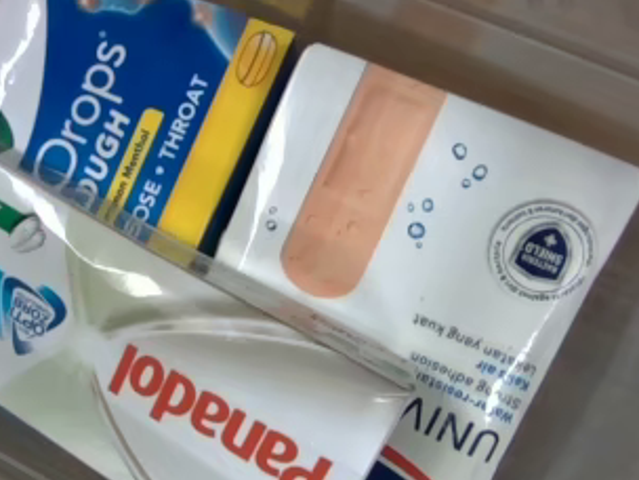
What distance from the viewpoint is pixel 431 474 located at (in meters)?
0.16

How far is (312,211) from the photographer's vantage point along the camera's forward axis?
6.46 inches

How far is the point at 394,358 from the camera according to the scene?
6.09 inches

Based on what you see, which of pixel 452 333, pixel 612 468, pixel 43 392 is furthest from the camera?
pixel 612 468

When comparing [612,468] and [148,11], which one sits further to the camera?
[612,468]

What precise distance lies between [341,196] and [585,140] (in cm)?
8.1

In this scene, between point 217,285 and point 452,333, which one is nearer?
point 217,285

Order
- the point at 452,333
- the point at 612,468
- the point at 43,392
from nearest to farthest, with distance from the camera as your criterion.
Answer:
the point at 43,392
the point at 452,333
the point at 612,468

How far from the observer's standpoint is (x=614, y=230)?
167mm

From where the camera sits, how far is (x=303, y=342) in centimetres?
13.5

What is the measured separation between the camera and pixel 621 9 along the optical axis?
0.688 feet

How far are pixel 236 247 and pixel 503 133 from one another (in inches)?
2.58

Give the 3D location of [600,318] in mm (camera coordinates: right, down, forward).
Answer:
(74, 22, 204)

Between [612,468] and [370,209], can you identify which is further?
[612,468]

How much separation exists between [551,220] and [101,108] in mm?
113

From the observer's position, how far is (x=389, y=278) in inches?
6.41

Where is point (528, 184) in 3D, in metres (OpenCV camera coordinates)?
(0.045, -0.012, 0.166)

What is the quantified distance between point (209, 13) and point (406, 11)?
0.199ft

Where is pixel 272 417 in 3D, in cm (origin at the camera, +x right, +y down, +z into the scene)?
(-0.9, 3.4, 13.0)

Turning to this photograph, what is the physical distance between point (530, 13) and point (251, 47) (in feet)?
0.27

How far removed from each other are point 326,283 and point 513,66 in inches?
3.55

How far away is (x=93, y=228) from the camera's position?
0.14 m

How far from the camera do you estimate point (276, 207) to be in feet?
0.54
